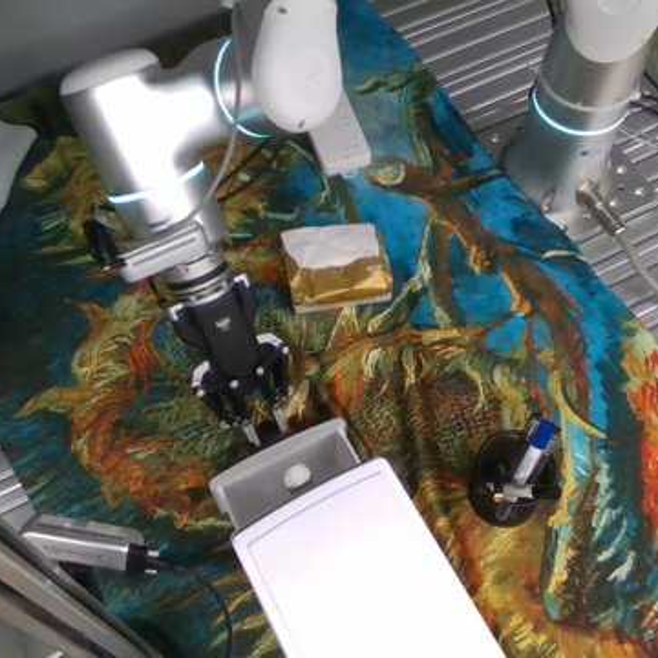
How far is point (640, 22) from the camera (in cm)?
91.0
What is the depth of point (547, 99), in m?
1.067
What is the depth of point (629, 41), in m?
0.938
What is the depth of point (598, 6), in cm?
90.7
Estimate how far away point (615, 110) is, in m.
1.050
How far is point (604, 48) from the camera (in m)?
0.955
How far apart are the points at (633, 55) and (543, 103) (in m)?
0.139
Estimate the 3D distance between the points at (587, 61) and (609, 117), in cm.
10.4
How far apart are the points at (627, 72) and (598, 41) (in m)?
0.067
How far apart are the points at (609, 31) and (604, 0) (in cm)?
4.2
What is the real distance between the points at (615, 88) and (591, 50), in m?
0.069
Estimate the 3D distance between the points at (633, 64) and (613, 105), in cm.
6.4
